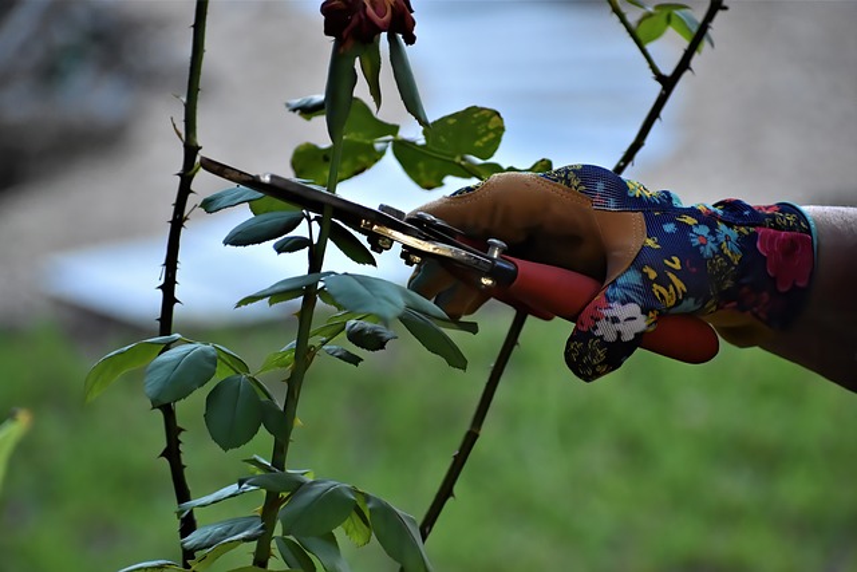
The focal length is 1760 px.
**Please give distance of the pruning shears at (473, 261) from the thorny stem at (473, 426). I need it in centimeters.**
About 13.0 centimetres.

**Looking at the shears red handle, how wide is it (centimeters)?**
About 1.8 centimetres.

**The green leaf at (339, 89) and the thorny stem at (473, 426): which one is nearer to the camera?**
The green leaf.

